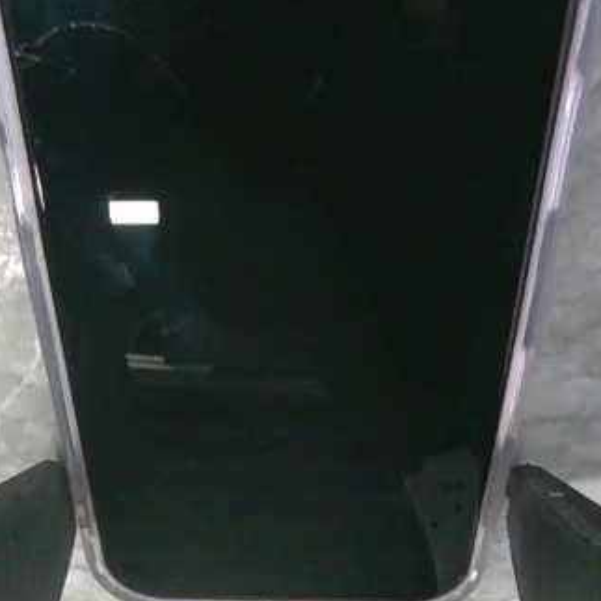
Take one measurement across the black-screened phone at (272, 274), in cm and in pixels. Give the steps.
True span: about 8.2 cm
Edge pixels: (26, 274), (546, 274)
Span in the image = 546 - 26 = 520 px
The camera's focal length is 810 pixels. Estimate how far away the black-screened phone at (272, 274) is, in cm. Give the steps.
Distance = focal length * true span / span in the image = 810 * 8.2 / 520 = 12.8 cm
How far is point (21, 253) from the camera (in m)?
0.127
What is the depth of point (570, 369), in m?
0.139
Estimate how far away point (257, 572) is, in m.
0.161
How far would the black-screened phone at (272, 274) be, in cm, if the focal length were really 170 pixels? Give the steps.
Distance = focal length * true span / span in the image = 170 * 8.2 / 520 = 2.7 cm
